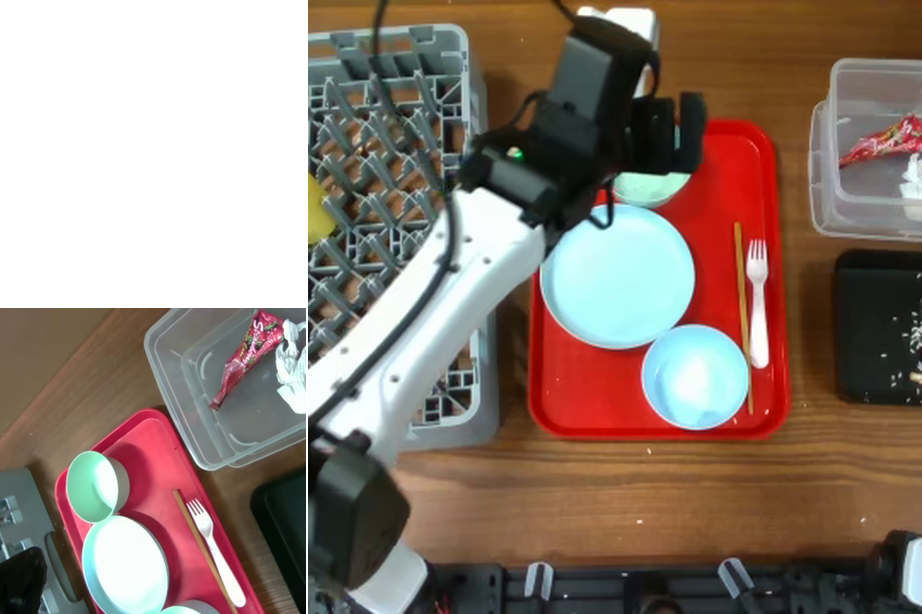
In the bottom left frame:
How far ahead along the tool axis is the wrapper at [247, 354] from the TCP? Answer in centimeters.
around 30 cm
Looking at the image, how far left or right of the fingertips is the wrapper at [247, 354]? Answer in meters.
0.09 m right
